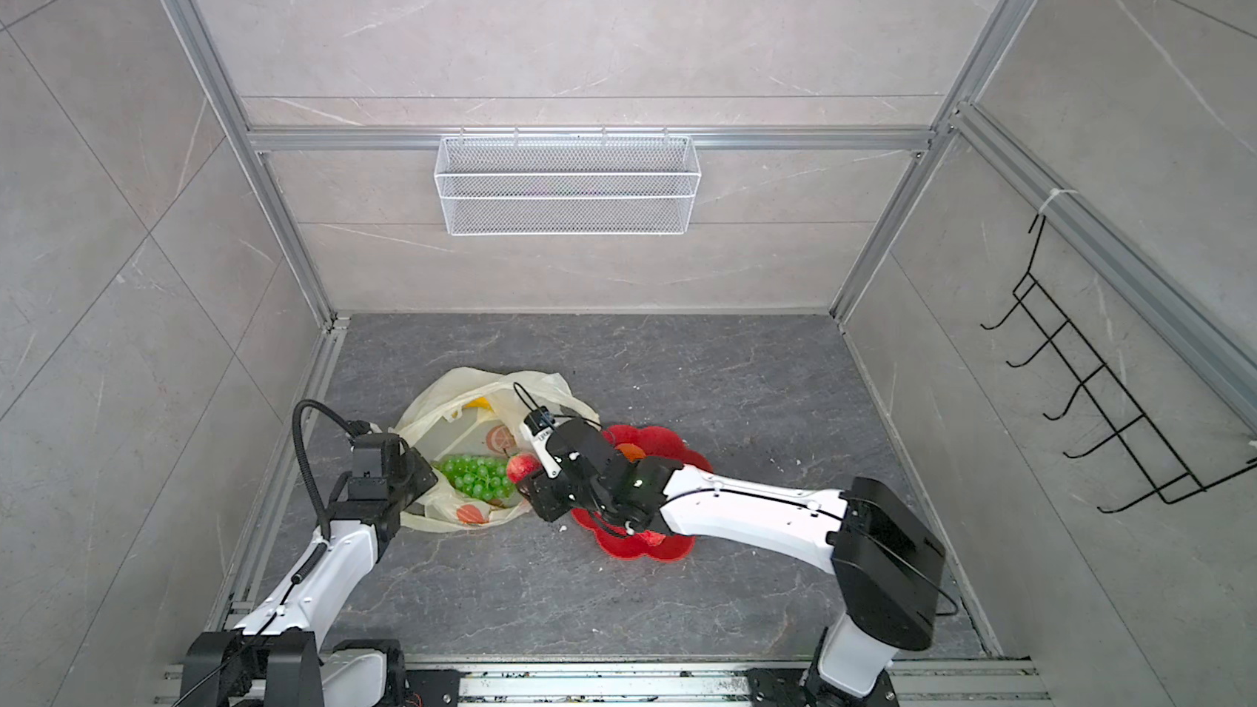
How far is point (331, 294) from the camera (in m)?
1.232
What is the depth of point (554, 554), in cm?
88.5
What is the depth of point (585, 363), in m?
1.142
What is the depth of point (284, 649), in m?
0.419
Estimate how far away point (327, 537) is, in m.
0.563
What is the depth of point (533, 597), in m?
0.842
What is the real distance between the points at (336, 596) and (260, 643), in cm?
9.6
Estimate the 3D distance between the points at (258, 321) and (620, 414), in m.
0.706
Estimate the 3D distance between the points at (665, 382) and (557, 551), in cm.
41.4
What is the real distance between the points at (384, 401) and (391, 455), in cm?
40.0
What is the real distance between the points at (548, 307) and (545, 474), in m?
0.593
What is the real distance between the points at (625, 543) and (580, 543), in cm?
8.5
